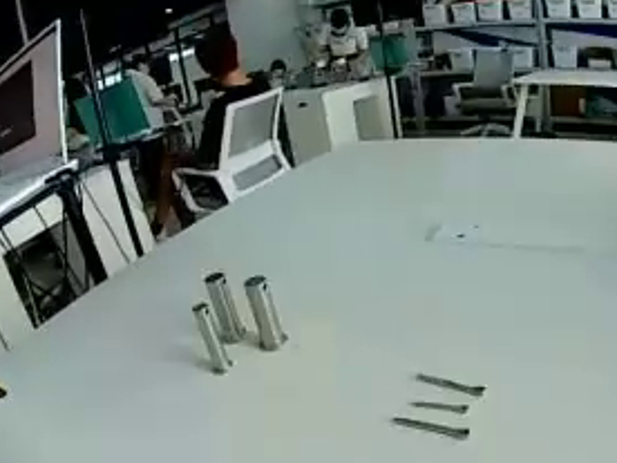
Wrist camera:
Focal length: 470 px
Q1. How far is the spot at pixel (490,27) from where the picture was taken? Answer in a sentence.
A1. The distance between the lens and the spot at pixel (490,27) is 297.0 cm.

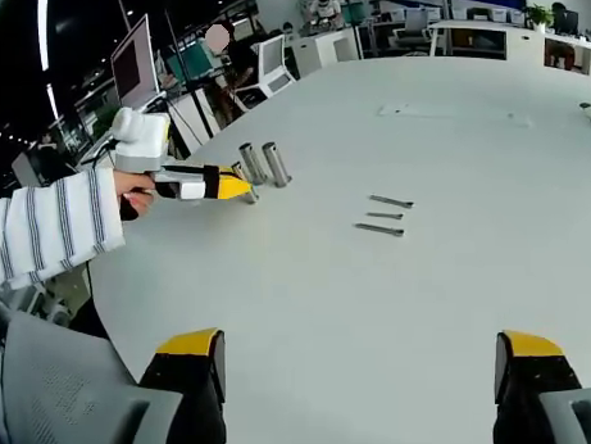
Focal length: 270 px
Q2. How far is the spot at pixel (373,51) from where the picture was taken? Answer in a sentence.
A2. The distance between the lens and the spot at pixel (373,51) is 410.0 cm.

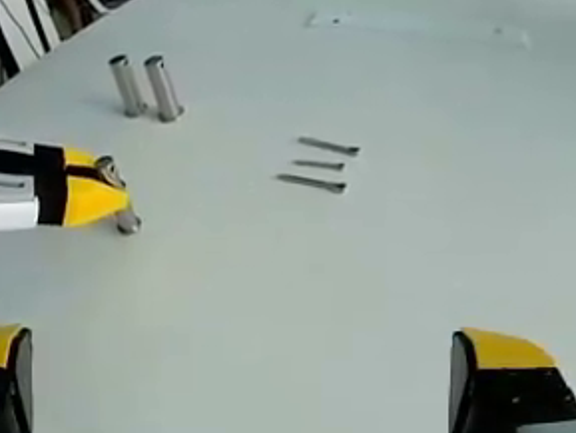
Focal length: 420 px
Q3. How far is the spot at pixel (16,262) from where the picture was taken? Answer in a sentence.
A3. The distance between the lens and the spot at pixel (16,262) is 28.2 cm.

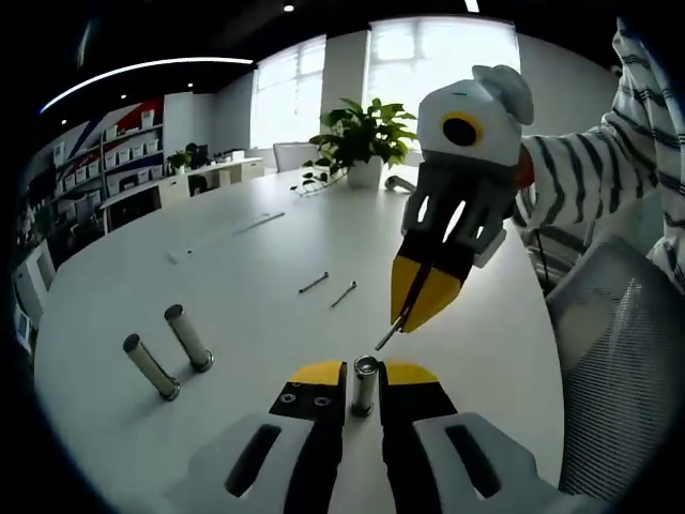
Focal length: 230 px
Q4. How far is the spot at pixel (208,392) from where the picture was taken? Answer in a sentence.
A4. The distance between the lens and the spot at pixel (208,392) is 13.7 cm.

